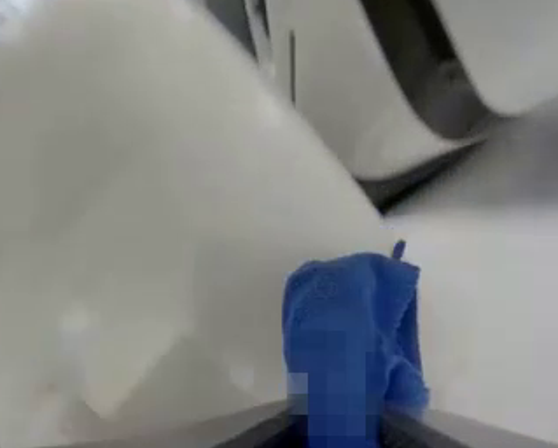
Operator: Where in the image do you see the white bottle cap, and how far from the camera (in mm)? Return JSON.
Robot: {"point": null, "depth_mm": null}
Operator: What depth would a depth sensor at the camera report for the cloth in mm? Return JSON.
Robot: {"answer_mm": 87}
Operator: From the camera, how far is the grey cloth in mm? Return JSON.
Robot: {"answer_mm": null}
